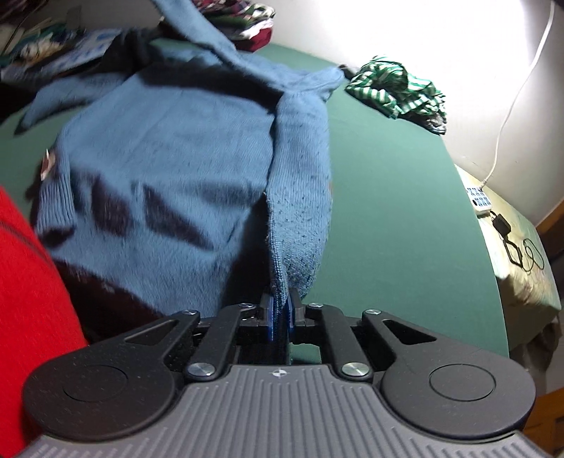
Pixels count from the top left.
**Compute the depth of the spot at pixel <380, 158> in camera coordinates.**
Measured from the camera, the spot at pixel <380, 158> is 37.4 cm away.

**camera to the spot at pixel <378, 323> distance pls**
From the lens, the spot at pixel <378, 323> is about 8.1 cm away.

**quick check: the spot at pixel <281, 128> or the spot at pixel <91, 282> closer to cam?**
Of the two, the spot at pixel <281, 128> and the spot at pixel <91, 282>, the one nearest the camera is the spot at pixel <91, 282>.

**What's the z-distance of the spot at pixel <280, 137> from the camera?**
The range from the camera to the spot at pixel <280, 137> is 28.2 cm.

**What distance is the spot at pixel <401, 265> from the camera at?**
The z-distance from the camera to the spot at pixel <401, 265> is 25.8 cm.

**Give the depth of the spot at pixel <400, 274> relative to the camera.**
Along the camera's viewing axis, the spot at pixel <400, 274> is 25.0 cm out.

